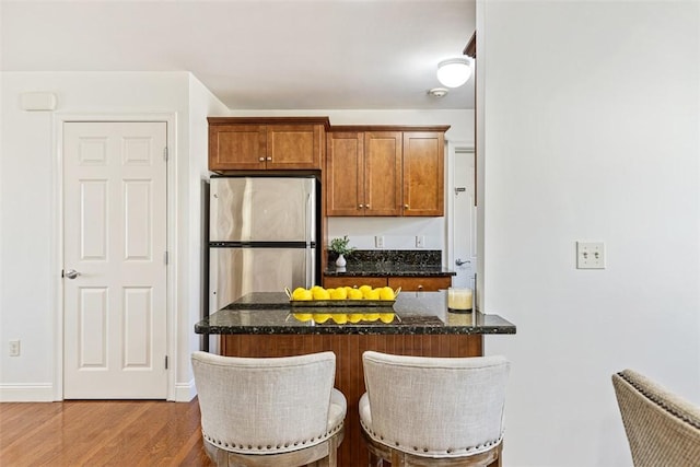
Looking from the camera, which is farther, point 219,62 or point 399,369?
point 219,62

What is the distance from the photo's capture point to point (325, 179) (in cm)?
387

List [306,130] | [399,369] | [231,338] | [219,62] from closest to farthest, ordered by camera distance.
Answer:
[399,369], [231,338], [219,62], [306,130]

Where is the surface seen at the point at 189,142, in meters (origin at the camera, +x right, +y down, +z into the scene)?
(-1.20, -0.68, 3.17)

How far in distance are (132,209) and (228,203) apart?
69 centimetres

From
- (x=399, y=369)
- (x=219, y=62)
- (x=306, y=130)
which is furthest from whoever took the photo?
(x=306, y=130)

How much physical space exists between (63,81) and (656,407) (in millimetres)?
3866

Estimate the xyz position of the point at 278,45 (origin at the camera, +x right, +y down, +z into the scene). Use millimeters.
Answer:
(-452, -1188, 2664)

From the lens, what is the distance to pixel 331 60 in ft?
9.57

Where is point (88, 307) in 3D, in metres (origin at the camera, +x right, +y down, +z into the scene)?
(-1.95, 0.55, 3.14)

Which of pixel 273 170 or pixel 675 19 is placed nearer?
pixel 675 19

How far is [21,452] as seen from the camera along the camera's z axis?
2.37m

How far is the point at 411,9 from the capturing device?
221 centimetres

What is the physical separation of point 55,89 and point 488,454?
3.65 meters

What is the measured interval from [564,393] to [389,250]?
2.52 m

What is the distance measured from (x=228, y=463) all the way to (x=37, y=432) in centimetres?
210

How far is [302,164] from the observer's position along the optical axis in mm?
3688

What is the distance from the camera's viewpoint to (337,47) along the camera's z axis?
2697 millimetres

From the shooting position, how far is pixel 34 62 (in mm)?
2984

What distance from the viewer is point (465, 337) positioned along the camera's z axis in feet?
5.82

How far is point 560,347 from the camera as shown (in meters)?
1.79

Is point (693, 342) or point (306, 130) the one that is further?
point (306, 130)

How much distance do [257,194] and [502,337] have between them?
2297 mm
